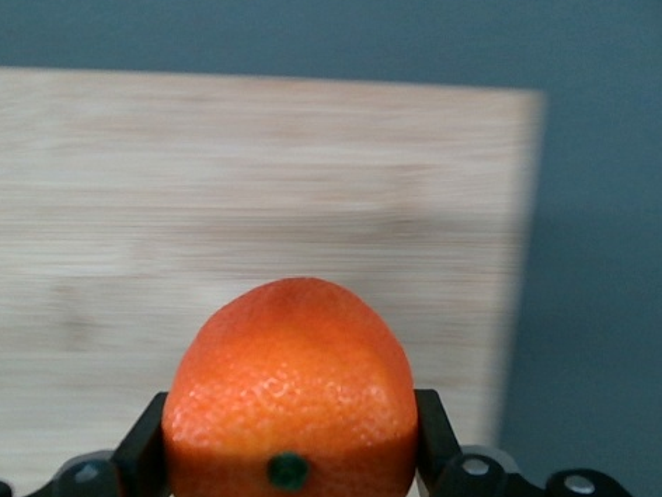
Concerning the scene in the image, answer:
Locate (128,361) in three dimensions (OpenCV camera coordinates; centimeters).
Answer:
(-9.8, 5.5, 26.4)

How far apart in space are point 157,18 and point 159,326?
0.140 metres

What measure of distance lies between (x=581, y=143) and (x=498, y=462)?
0.661 ft

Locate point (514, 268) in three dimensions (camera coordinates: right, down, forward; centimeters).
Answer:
(9.1, 1.0, 27.1)

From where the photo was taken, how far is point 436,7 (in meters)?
0.242

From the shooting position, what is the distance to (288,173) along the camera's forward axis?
0.244 metres

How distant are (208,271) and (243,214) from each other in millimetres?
32

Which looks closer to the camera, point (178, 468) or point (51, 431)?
point (178, 468)

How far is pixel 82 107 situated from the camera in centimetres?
22.8

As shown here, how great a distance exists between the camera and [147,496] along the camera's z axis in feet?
0.425

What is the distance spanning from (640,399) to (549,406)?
56mm

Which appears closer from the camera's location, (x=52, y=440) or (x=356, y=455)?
(x=356, y=455)

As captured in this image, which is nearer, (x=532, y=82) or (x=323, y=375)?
(x=323, y=375)

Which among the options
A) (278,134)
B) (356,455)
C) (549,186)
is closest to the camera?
(356,455)

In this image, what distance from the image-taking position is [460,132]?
0.247m

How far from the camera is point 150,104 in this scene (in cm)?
23.1

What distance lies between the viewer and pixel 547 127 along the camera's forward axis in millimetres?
263

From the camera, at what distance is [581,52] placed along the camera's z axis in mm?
255

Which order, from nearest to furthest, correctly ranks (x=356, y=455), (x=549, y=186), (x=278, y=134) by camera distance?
(x=356, y=455)
(x=278, y=134)
(x=549, y=186)

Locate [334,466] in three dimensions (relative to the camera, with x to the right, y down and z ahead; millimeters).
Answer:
(1, 49, 123)

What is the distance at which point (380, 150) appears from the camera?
24.5 centimetres

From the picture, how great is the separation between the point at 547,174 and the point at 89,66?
22.2 centimetres

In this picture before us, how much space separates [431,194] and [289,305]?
0.433 ft
